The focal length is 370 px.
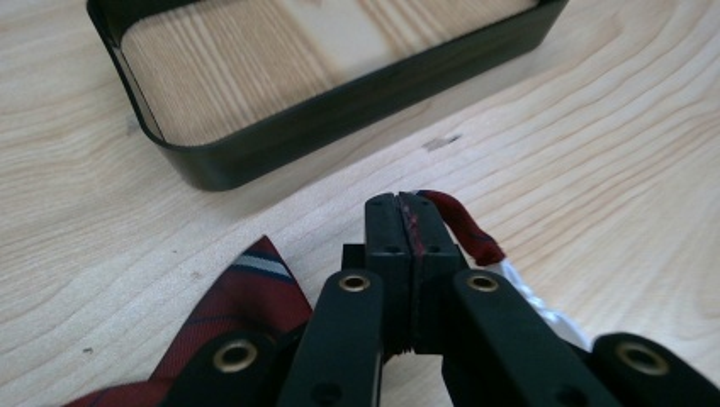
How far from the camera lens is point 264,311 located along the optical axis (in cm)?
10.1

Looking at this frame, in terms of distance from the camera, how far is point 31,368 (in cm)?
11.3

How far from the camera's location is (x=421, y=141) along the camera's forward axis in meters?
0.160

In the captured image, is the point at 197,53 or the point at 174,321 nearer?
the point at 174,321

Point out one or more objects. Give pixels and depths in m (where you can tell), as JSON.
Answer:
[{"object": "low rectangular tray", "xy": [340, 105], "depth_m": 0.137}, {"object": "dark red tie", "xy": [247, 287]}, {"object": "white cord", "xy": [537, 302]}]

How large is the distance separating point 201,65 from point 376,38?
8.0 centimetres

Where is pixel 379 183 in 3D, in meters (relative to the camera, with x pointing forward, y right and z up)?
(0.150, 0.008, 0.008)

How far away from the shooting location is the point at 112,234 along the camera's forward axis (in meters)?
0.133

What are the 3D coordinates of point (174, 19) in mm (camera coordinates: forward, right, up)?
(168, -86, 85)

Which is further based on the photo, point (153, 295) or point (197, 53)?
point (197, 53)

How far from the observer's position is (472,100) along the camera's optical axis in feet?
0.566

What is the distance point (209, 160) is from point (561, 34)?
0.191 metres

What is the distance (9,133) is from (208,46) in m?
0.086

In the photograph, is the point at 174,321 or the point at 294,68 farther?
the point at 294,68

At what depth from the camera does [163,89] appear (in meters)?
0.152

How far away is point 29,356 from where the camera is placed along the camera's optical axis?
0.375ft

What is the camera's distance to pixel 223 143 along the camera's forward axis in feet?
0.385

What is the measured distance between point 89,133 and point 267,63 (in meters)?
0.079
